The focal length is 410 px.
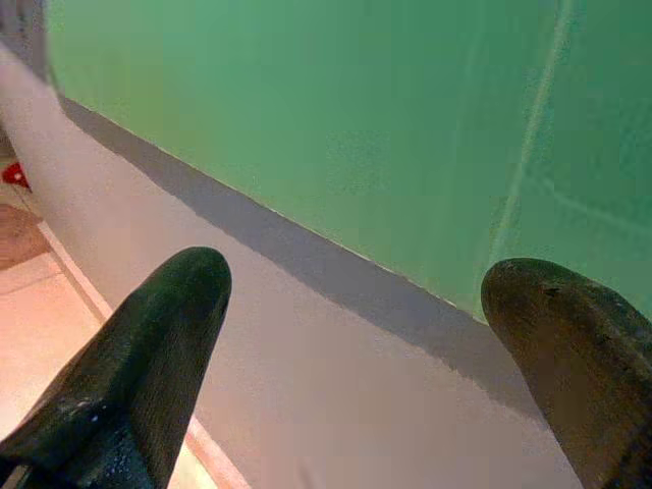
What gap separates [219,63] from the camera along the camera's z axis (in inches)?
7.72

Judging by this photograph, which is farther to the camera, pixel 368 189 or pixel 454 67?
pixel 368 189

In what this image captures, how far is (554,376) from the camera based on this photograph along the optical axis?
0.078m

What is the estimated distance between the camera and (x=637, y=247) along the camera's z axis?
0.318ft

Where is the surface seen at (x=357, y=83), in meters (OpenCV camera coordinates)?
(0.011, -0.054, 0.140)

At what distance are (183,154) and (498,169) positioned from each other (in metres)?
0.218

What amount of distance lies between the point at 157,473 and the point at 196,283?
0.033 m

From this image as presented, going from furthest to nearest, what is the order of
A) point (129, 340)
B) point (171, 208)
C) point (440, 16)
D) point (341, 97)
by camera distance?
1. point (171, 208)
2. point (341, 97)
3. point (440, 16)
4. point (129, 340)

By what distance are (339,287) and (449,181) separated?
0.102 metres

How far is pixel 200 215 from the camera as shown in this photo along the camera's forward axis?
0.319 m

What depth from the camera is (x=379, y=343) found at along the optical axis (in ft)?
0.680

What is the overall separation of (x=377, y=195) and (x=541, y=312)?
8.1 cm

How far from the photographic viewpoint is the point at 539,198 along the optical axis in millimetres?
110

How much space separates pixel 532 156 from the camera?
0.107 meters

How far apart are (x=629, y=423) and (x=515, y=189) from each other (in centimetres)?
6.7

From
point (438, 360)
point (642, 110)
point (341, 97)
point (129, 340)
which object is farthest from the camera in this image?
point (438, 360)

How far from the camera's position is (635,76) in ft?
0.284

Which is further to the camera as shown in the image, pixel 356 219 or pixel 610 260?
pixel 356 219

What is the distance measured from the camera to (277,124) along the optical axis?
0.180 metres

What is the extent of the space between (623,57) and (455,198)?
0.174 ft

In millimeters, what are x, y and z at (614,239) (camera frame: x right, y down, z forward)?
(70, 0, 100)

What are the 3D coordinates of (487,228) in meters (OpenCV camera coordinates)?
(0.049, -0.004, 0.123)
